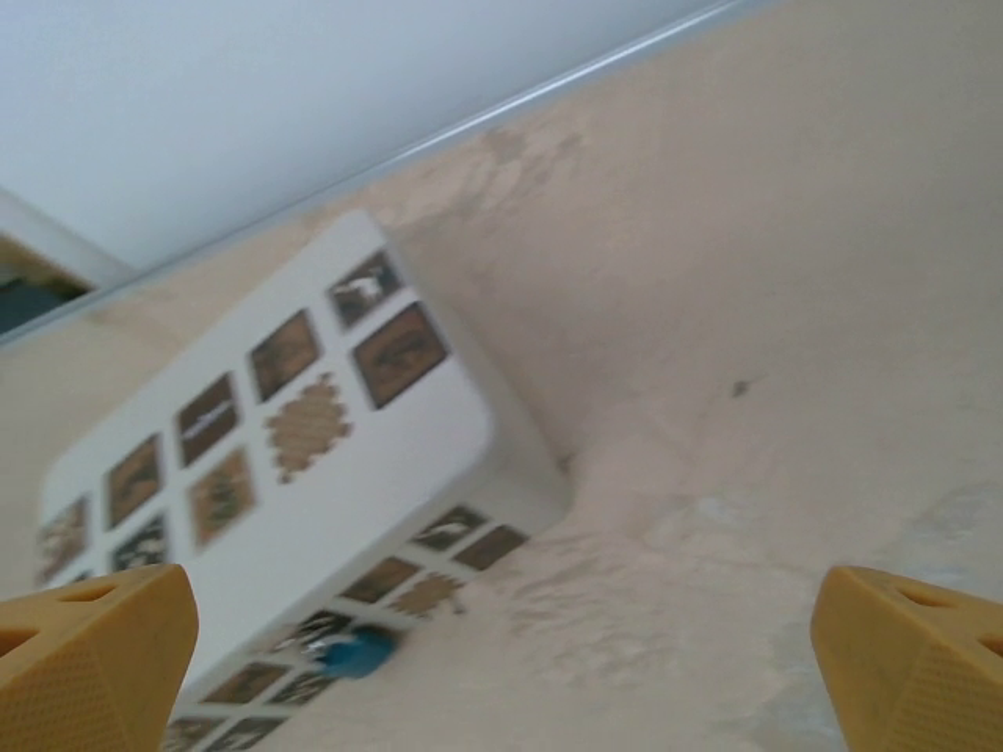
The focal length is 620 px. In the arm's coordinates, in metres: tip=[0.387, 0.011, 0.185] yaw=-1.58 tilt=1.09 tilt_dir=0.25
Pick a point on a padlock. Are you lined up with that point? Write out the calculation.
Padlock: at (358, 647)
Going straight down, the gripper lands at: (715, 690)
Error right in the picture ≈ -0.142 m
Error up in the picture ≈ 0.020 m
Picture right, in the arm's axes = (cos(yaw), sin(yaw)) = (cos(-1.58), sin(-1.58)) = (-0.009, -1.000)
Picture up, in the arm's axes = (-sin(yaw), cos(yaw)) = (1.000, -0.009)
Move = error right × picture right + error up × picture up = -0.142 × (-0.009, -1.000) + 0.020 × (1.000, -0.009) = (0.021, 0.142) m
Target = tip + move = (0.387, 0.011) + (0.021, 0.142) = (0.408, 0.153) m
Length of the move = √(0.021² + 0.142²) = 0.144 m
Lined up (within 0.02 m)? 0.144 ≥ 0.02, so no
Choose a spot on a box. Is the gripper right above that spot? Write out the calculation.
Box: at (300, 455)
Going straight down, the gripper lands at: (715, 690)
Error right in the picture ≈ -0.139 m
Error up in the picture ≈ 0.087 m
Picture right, in the arm's axes = (cos(yaw), sin(yaw)) = (cos(-1.58), sin(-1.58)) = (-0.009, -1.000)
Picture up, in the arm's axes = (-sin(yaw), cos(yaw)) = (1.000, -0.009)
Move = error right × picture right + error up × picture up = -0.139 × (-0.009, -1.000) + 0.087 × (1.000, -0.009) = (0.088, 0.138) m
Target = tip + move = (0.387, 0.011) + (0.088, 0.138) = (0.475, 0.149) m
Length of the move = √(0.088² + 0.138²) = 0.164 m
Lined up (within 0.02 m)? 0.164 ≥ 0.02, so no
